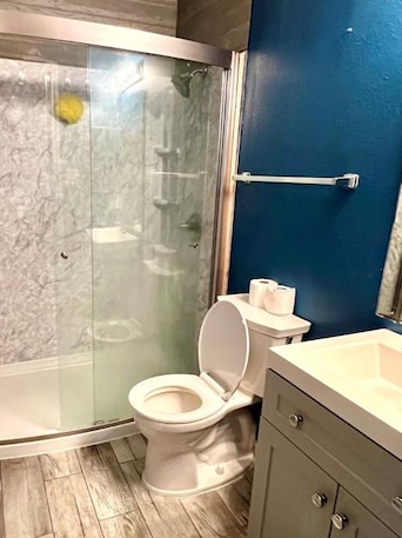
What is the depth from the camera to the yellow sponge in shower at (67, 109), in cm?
239.1
